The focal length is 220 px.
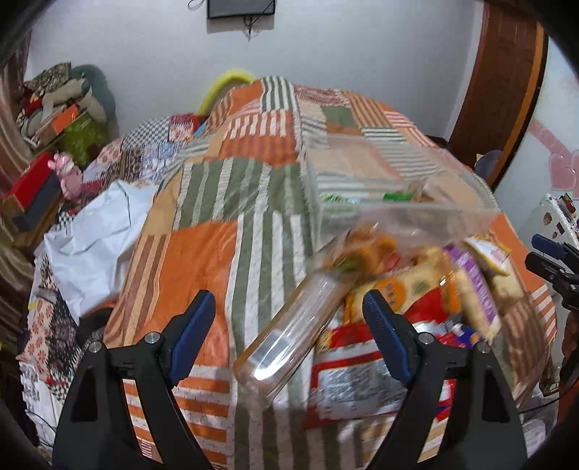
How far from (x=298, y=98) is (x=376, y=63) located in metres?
1.25

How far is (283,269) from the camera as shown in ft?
0.76

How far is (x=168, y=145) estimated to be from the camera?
75.2cm

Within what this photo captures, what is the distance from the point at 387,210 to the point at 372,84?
1711 millimetres

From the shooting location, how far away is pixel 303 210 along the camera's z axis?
0.28m

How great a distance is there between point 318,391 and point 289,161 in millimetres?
337

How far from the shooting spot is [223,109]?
654 mm

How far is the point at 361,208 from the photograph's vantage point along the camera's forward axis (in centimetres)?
19.3

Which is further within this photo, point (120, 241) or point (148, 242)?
point (120, 241)

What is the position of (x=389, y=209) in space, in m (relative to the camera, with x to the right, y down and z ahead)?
(0.093, -0.022, 0.194)

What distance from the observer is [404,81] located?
4.380ft

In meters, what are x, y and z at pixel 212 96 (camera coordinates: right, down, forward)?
(-0.514, -0.903, 1.196)

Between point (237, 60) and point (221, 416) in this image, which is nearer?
point (221, 416)

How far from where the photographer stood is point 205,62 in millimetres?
1017

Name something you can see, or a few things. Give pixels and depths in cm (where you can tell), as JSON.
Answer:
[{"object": "small green packet", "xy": [335, 198]}, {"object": "red-and-white bag", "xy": [362, 376], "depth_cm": 11.4}]

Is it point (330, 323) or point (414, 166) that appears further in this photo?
point (414, 166)

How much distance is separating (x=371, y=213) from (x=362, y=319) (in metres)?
0.10

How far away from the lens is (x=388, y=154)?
1.605 feet
